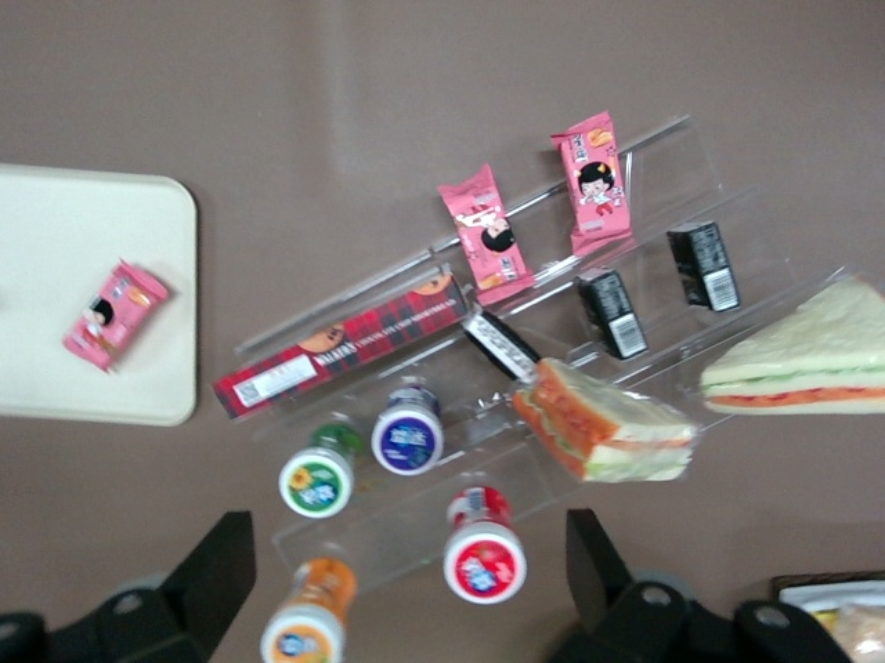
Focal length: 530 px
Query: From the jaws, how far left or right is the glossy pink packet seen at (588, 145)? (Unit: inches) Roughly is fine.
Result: 5 inches to the right.
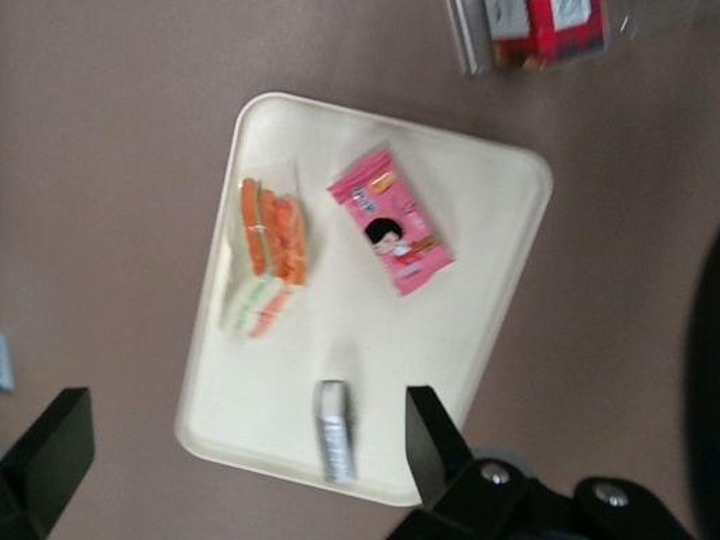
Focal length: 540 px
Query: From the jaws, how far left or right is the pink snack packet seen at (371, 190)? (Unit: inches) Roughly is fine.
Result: 3 inches to the right.
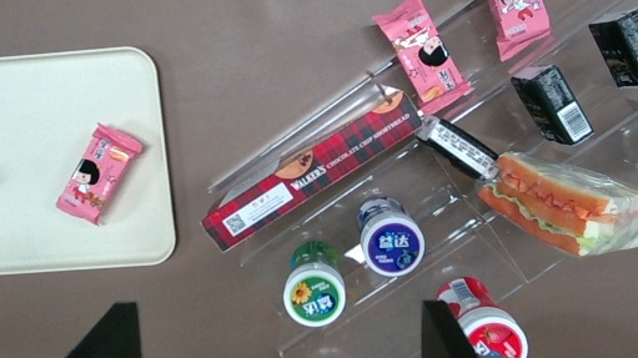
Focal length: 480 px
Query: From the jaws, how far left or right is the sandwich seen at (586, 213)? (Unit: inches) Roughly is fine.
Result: 8 inches to the right.
